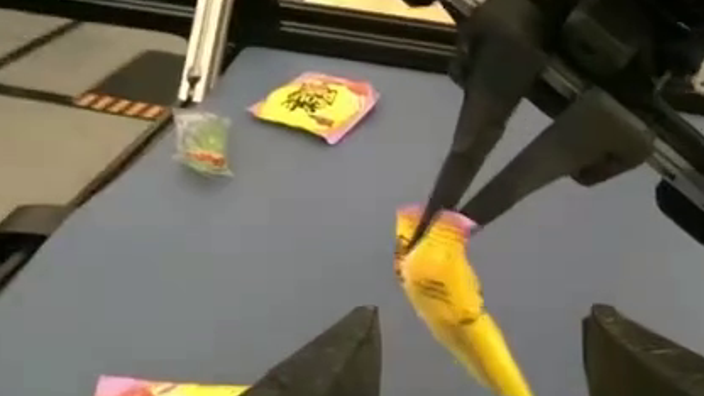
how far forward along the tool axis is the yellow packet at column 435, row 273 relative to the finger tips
2.0 inches
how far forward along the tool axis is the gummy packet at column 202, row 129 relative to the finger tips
10.5 inches
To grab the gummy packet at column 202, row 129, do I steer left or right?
left
